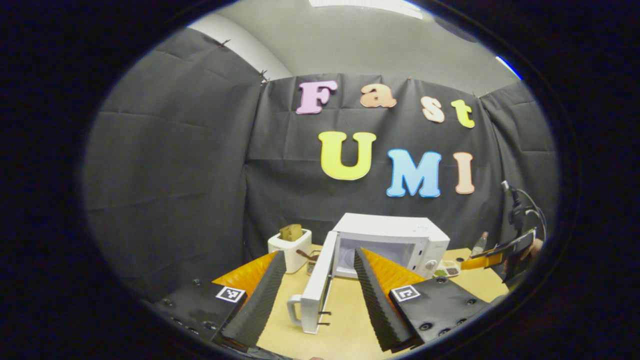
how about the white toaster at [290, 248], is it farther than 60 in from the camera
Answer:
no
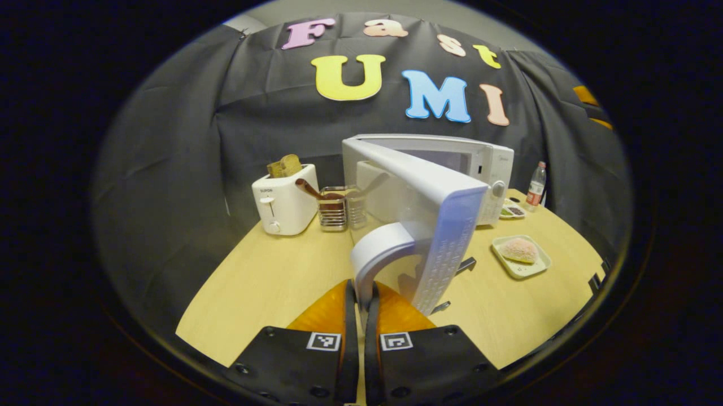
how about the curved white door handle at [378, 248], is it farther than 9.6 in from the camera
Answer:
no
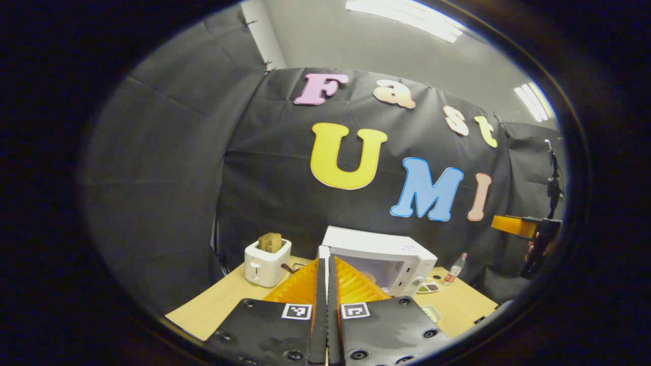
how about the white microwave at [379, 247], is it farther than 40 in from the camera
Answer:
no
